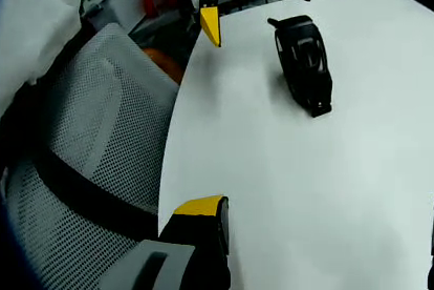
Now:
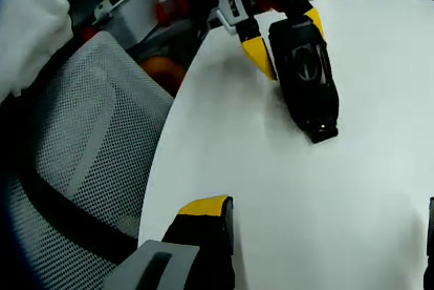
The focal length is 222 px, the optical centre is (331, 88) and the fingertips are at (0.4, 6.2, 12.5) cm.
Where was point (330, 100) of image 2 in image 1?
[326, 83]
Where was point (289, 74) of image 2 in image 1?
[295, 62]
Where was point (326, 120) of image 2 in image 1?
[322, 99]
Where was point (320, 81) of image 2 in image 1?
[318, 68]
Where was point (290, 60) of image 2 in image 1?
[297, 51]
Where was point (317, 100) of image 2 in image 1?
[316, 83]
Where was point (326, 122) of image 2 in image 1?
[322, 100]
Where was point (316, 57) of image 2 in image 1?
[316, 49]
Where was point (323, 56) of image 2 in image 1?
[321, 48]
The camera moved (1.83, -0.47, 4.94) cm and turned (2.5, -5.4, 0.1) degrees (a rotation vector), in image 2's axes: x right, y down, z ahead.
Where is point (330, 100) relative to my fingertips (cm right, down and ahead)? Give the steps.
In image 1: (326, 83)
Lens distortion: small
Without the rotation = (326, 83) rotated by (-2.5, 5.4, -0.1) degrees = (347, 93)
Parallax in x = 347 − 330 = 17 px
Pixels from centre = 347 − 331 = 16 px
Depth = (focal length × move right − pixels from centre × move ahead) ÷ parallax = (222 × 1.83 − 16 × 4.94) ÷ 17 = (406.26 − 79.04) ÷ 17 = 327.22 ÷ 17 = 19.2 cm
Right of the camera = (x − centre x) × depth ÷ focal length = (330 − 331) × 19.2 ÷ 222 = -0.1 cm
Down from the camera = (y − centre y) × depth ÷ focal length = (100 − 88) × 19.2 ÷ 222 = 1.0 cm
From the fingertips = (right, down, depth) − fingertips = (-0.1, 1.0, 19.2) − (0.4, 6.2, 12.5) = (-0.5, -5.2, 6.7) cm
Would the fingertips close on that exact spot? no
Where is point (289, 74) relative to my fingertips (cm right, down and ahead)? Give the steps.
In image 1: (295, 62)
Lens distortion: small
Without the rotation = (295, 62) rotated by (-2.5, 5.4, -0.1) degrees = (316, 72)
Parallax in x = 316 − 289 = 27 px
Pixels from centre = 316 − 331 = -15 px
Depth = (focal length × move right − pixels from centre × move ahead) ÷ parallax = (222 × 1.83 − (-15) × 4.94) ÷ 27 = (406.26 − (-74.1)) ÷ 27 = 480.36 ÷ 27 = 17.8 cm
Right of the camera = (x − centre x) × depth ÷ focal length = (289 − 331) × 17.8 ÷ 222 = -3.4 cm
Down from the camera = (y − centre y) × depth ÷ focal length = (74 − 88) × 17.8 ÷ 222 = -1.1 cm
From the fingertips = (right, down, depth) − fingertips = (-3.4, -1.1, 17.8) − (0.4, 6.2, 12.5) = (-3.8, -7.3, 5.3) cm
Would the fingertips close on that exact spot? no
